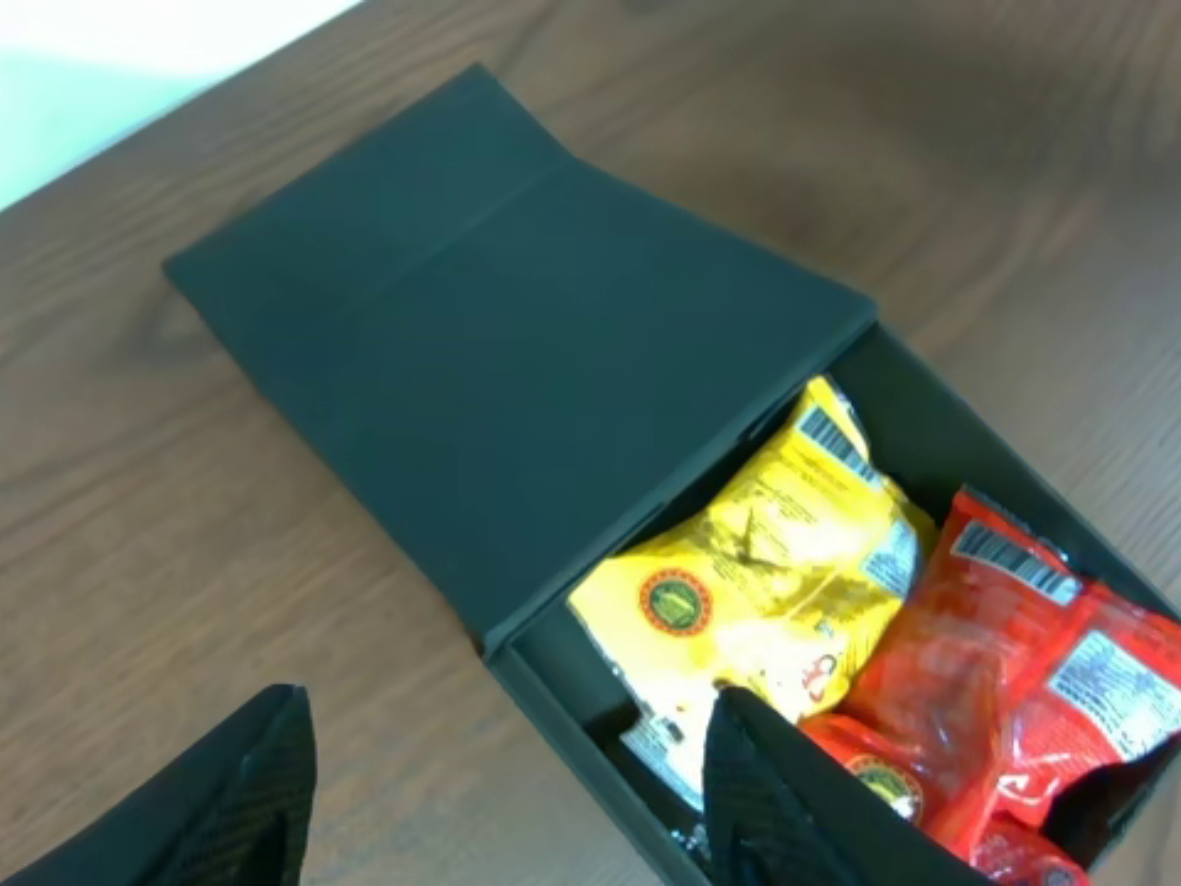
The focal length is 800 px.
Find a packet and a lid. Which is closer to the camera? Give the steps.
Packet: at (751, 601), depth ≈ 30.3 cm
Lid: at (522, 343), depth ≈ 34.1 cm
Compare the depths: 30.3 < 34.1
Closer to the camera: packet
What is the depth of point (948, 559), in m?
0.308
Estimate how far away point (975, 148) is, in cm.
44.3
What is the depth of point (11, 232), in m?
0.388
